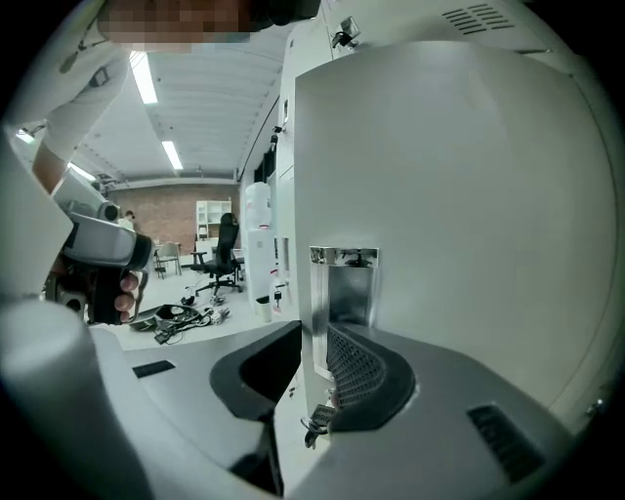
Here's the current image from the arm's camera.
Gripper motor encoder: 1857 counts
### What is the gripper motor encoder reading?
1857 counts

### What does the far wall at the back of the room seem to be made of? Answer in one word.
Brick

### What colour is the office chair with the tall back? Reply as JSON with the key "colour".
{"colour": "black"}

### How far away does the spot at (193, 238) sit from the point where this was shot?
11.7 ft

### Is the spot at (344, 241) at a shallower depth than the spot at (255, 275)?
yep

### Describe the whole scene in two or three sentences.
A gripper with dark, textured fingers is up close to a pale cabinet panel with a shiny recessed handle. Behind it is a bright room with an office chair, a water dispenser, a shelf unit and a tangle of dark cables and equipment on the floor. A person's hand is holding a device on the left.

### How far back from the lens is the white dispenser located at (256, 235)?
4.5 ft

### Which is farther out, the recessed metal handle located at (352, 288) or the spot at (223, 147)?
the spot at (223, 147)

